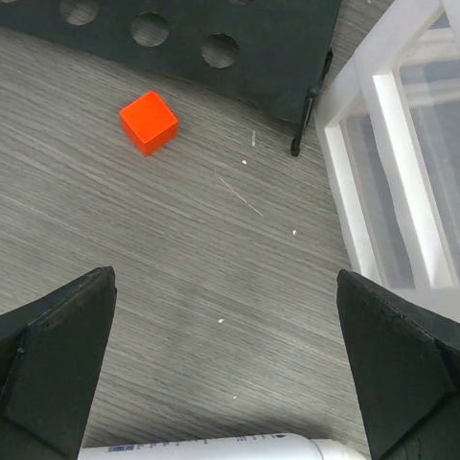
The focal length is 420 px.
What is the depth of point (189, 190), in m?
0.260
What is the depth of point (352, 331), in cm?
13.0
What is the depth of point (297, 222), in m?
0.268
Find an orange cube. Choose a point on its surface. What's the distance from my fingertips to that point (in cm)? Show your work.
Where the fingertips would meet: at (225, 282), depth ≈ 14.9 cm
Orange cube: at (149, 117), depth ≈ 24.0 cm
Forward = object depth − fingertip depth = 24.0 − 14.9 = 9.1 cm
Right of the fingertips ≈ -4.6 cm
Down from the fingertips ≈ -8.5 cm
Straight-line distance = √(forward² + right² + down²) = √(9.1² + (-4.6)² + (-8.5)²) = 13.3 cm
